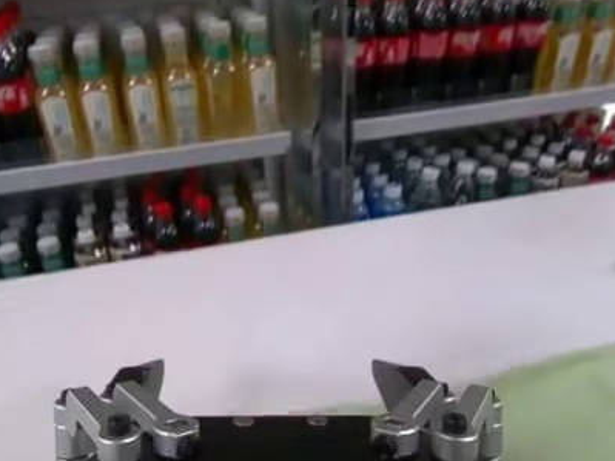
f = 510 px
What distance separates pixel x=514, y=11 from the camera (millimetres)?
roughly 1025 millimetres
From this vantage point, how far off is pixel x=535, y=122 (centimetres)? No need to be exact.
roughly 137 centimetres
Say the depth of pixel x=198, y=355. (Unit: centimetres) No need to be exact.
roughly 31 centimetres
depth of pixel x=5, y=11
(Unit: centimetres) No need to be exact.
roughly 85 centimetres
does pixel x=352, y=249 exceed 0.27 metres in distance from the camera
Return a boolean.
true
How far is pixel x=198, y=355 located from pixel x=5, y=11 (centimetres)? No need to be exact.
roughly 86 centimetres
